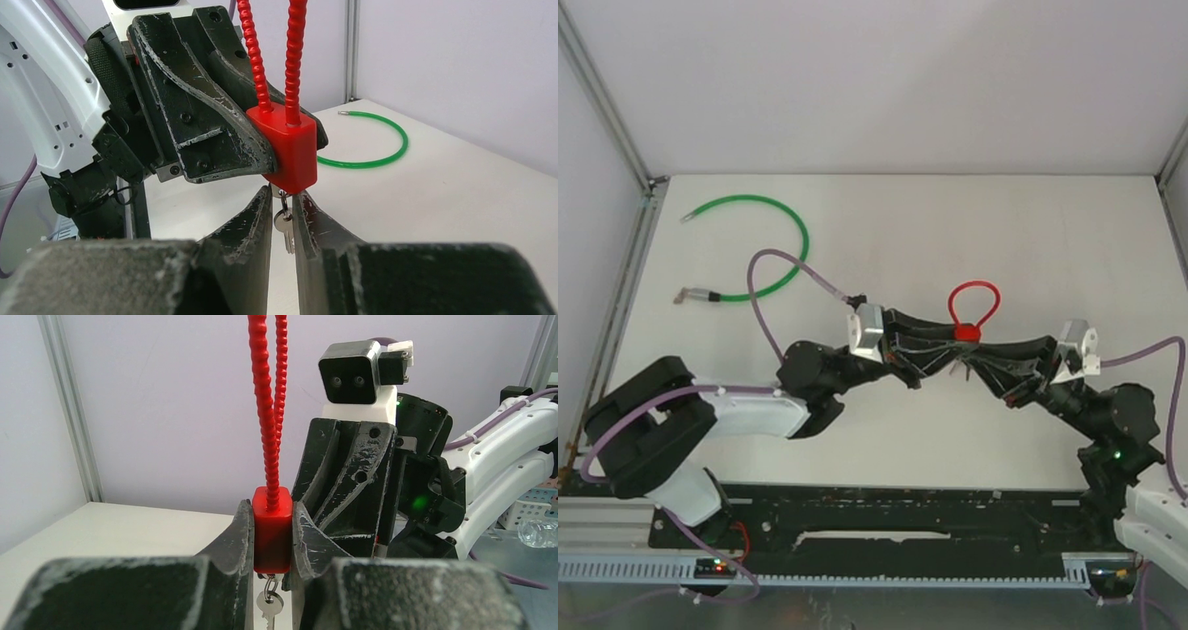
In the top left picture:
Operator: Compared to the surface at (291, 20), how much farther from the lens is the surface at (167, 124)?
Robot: about 0.077 meters
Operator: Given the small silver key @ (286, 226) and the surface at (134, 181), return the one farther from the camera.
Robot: the surface at (134, 181)
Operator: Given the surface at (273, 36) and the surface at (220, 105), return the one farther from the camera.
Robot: the surface at (273, 36)
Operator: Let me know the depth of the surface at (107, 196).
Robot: about 0.488 meters
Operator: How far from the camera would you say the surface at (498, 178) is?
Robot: about 0.545 meters
